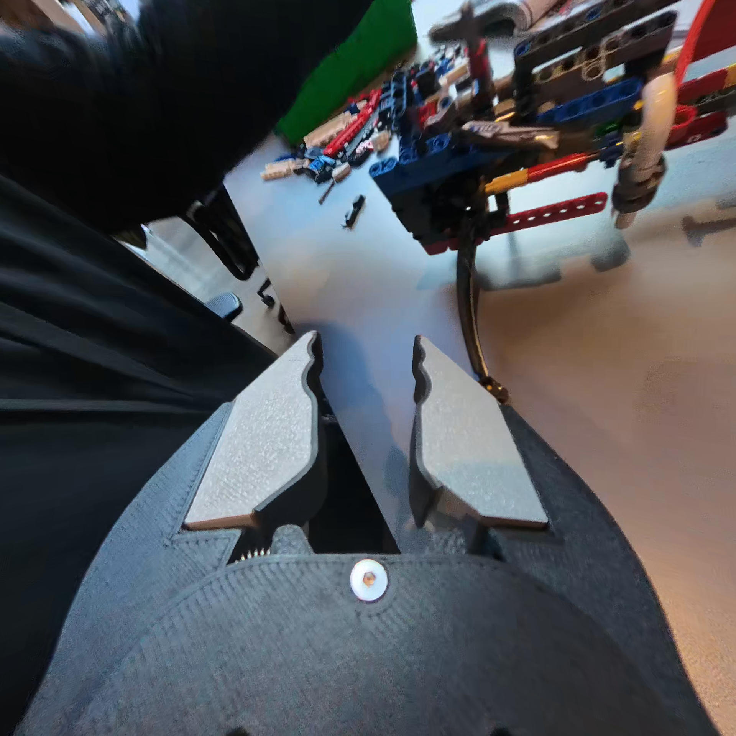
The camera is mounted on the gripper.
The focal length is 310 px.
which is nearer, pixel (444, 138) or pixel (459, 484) Pixel (459, 484)
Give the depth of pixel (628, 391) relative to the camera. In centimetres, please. Around 13.6 cm
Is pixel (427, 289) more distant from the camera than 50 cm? No
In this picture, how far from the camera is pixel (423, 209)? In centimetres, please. Around 16.8 cm
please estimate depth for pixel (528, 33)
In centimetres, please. Around 33.8 cm
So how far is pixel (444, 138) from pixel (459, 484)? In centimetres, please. Around 14.1 cm
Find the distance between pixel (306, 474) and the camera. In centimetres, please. Around 7.1 cm
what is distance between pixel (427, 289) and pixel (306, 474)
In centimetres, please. Around 18.5 cm
